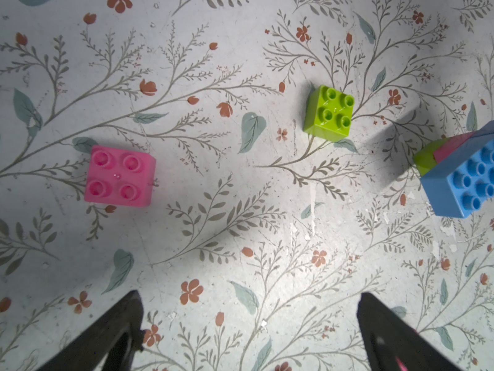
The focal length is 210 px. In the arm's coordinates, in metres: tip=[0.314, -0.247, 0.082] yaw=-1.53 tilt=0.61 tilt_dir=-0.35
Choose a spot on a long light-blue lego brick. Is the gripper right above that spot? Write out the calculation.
Long light-blue lego brick: at (465, 179)
Where the gripper would land: (235, 265)
Offset right in the image: about 0.150 m
Offset up in the image: about 0.057 m
Image right, in the arm's axes = (cos(yaw), sin(yaw)) = (cos(-1.53), sin(-1.53)) = (0.041, -0.999)
Image up, in the arm's axes = (-sin(yaw), cos(yaw)) = (0.999, 0.041)
Move = offset right * image right + offset up * image up = 0.150 * (0.041, -0.999) + 0.057 * (0.999, 0.041) = (0.063, -0.148) m
Goal = tip + move = (0.314, -0.247) + (0.063, -0.148) = (0.377, -0.395) m
Length of the move = sqrt(0.063^2 + (-0.148)^2) = 0.161 m
Lined up (within 0.02 m)? 0.161 >= 0.02, so no
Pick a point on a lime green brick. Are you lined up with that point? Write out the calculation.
Lime green brick: at (328, 121)
Where the gripper would land: (235, 265)
Offset right in the image: about 0.066 m
Offset up in the image: about 0.100 m
Image right, in the arm's axes = (cos(yaw), sin(yaw)) = (cos(-1.53), sin(-1.53)) = (0.041, -0.999)
Image up, in the arm's axes = (-sin(yaw), cos(yaw)) = (0.999, 0.041)
Move = offset right * image right + offset up * image up = 0.066 * (0.041, -0.999) + 0.100 * (0.999, 0.041) = (0.103, -0.062) m
Goal = tip + move = (0.314, -0.247) + (0.103, -0.062) = (0.417, -0.309) m
Length of the move = sqrt(0.103^2 + (-0.062)^2) = 0.120 m
Lined up (within 0.02 m)? 0.120 >= 0.02, so no
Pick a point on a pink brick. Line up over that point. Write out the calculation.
Pink brick: at (119, 181)
Where the gripper would land: (235, 265)
Offset right in the image: about -0.073 m
Offset up in the image: about 0.056 m
Image right, in the arm's axes = (cos(yaw), sin(yaw)) = (cos(-1.53), sin(-1.53)) = (0.041, -0.999)
Image up, in the arm's axes = (-sin(yaw), cos(yaw)) = (0.999, 0.041)
Move = offset right * image right + offset up * image up = -0.073 * (0.041, -0.999) + 0.056 * (0.999, 0.041) = (0.053, 0.075) m
Goal = tip + move = (0.314, -0.247) + (0.053, 0.075) = (0.367, -0.172) m
Length of the move = sqrt(0.053^2 + 0.075^2) = 0.092 m
Lined up already (within 0.02 m)? 0.092 >= 0.02, so no
